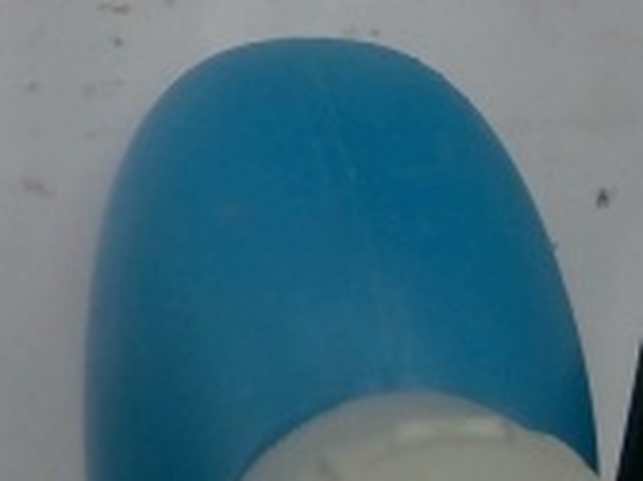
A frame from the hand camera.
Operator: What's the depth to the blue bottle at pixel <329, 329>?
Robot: 7.1 cm, roughly.
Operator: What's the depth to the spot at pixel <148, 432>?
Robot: 7.4 cm, roughly.
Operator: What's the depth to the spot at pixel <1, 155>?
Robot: 22.2 cm, roughly.
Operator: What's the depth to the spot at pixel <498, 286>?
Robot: 7.9 cm, roughly.
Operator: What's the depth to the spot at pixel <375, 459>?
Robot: 5.8 cm, roughly.
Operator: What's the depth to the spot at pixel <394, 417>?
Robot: 6.2 cm, roughly.
